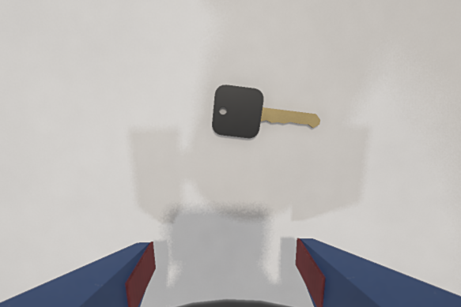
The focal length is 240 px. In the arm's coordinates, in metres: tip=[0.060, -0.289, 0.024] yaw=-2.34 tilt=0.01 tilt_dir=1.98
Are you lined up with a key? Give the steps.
Key: pixel (250, 112)
Where the gripper would land: (225, 227)
Error right in the picture: about 0.015 m
Error up in the picture: about 0.067 m
Picture right, in the arm's axes = (cos(yaw), sin(yaw)) = (cos(-2.34), sin(-2.34)) = (-0.696, -0.718)
Picture up, in the arm's axes = (-sin(yaw), cos(yaw)) = (0.718, -0.696)
Move = error right * picture right + error up * picture up = 0.015 * (-0.696, -0.718) + 0.067 * (0.718, -0.696) = (0.038, -0.057) m
Goal = tip + move = (0.060, -0.289) + (0.038, -0.057) = (0.098, -0.346) m
Distance to move = sqrt(0.038^2 + (-0.057)^2) = 0.069 m
Lined up (within 0.02 m)? 0.069 >= 0.02, so no
